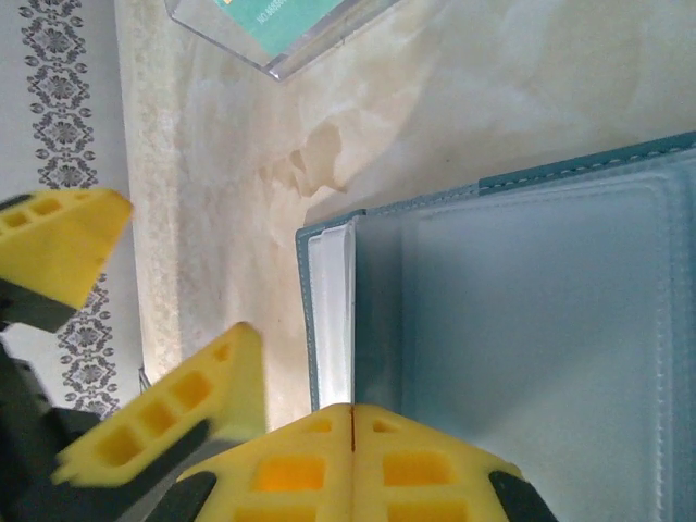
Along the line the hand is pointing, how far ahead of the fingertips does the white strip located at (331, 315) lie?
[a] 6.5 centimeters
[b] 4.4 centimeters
a
